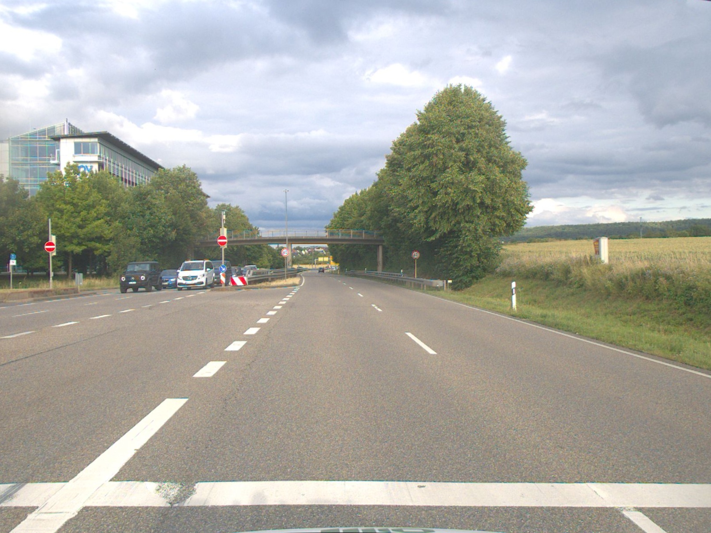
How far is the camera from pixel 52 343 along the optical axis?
556 inches

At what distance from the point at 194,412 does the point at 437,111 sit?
42.5 metres

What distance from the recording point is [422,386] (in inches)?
367

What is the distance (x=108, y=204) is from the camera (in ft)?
260

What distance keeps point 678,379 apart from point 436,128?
130 feet

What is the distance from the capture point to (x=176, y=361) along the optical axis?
11.3 meters

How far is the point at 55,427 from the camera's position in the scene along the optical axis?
673cm

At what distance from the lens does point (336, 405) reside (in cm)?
781

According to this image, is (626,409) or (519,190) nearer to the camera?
(626,409)

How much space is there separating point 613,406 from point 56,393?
6465 mm

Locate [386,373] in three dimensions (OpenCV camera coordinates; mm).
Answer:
(448, 1451, 10245)

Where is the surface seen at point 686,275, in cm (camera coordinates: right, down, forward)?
(993, 25, 2174)

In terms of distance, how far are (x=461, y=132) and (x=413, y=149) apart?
504cm

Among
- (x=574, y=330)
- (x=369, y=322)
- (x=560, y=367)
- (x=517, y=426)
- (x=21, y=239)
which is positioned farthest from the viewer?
(x=21, y=239)

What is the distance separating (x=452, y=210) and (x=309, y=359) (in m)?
36.5

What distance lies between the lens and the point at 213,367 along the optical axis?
34.7 feet

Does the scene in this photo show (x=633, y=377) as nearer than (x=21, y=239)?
Yes

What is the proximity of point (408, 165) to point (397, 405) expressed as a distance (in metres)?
41.5

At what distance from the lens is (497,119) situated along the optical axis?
170 feet

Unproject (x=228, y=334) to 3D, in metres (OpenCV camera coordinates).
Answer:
(-2.80, 1.43, 15.81)

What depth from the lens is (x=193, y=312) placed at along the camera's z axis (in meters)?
23.6

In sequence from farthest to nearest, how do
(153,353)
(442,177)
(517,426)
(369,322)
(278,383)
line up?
1. (442,177)
2. (369,322)
3. (153,353)
4. (278,383)
5. (517,426)

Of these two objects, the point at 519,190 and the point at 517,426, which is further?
the point at 519,190
